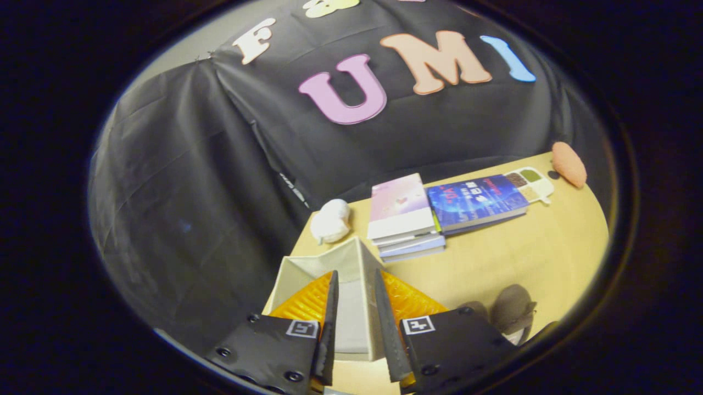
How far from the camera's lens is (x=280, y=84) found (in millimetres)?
574

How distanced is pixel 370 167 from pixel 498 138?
0.616 meters

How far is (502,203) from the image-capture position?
13.87 inches

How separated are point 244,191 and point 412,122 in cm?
78.4

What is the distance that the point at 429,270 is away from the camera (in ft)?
1.219

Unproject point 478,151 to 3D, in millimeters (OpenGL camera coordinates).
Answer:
(527, 264, -619)

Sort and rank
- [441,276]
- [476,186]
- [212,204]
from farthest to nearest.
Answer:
[212,204] → [476,186] → [441,276]

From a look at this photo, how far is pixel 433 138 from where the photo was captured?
0.644m

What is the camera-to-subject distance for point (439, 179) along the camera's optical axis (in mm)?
772

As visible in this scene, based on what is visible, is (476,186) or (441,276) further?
(476,186)

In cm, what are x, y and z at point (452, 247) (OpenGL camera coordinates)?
(23.5, -12.1, -38.9)

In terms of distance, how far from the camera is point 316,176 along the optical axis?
0.882 meters

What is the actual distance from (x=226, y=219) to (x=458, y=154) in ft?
3.333

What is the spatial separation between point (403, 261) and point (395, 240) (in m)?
0.078

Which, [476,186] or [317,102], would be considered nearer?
[476,186]

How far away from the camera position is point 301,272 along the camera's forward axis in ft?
1.222

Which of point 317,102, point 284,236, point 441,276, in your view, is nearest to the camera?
point 441,276

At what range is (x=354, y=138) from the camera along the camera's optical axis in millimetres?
724

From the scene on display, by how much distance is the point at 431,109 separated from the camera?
1.826 ft

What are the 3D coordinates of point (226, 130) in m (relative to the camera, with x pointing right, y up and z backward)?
(-0.612, 0.398, -0.610)

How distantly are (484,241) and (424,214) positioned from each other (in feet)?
0.585

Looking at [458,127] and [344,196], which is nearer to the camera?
[458,127]

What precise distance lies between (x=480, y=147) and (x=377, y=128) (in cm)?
45.8
